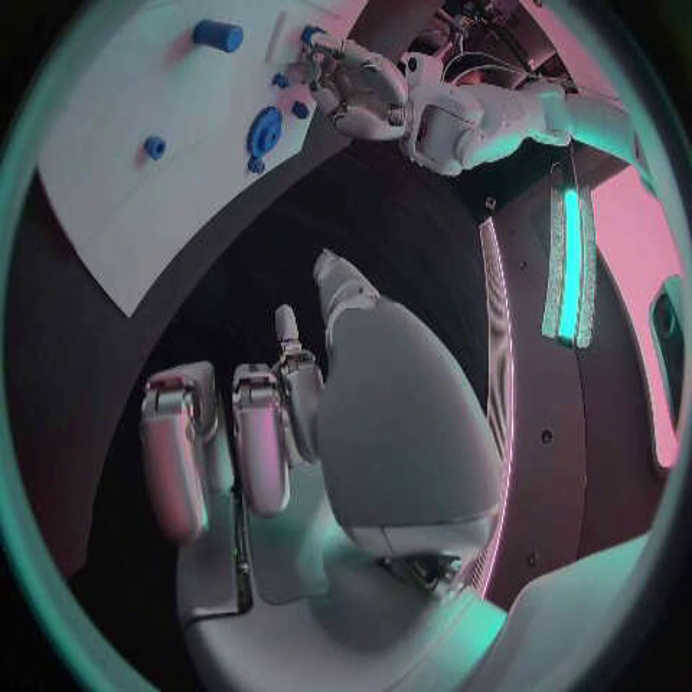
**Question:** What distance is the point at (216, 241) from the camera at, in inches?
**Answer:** approx. 10.9 inches

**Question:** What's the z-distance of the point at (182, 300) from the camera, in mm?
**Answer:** approx. 263 millimetres

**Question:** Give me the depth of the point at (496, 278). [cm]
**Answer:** approx. 156.9 centimetres

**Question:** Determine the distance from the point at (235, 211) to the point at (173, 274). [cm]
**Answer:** approx. 13.9 centimetres

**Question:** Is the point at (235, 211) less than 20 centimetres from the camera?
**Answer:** nope

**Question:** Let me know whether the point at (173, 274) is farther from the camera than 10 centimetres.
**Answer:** yep

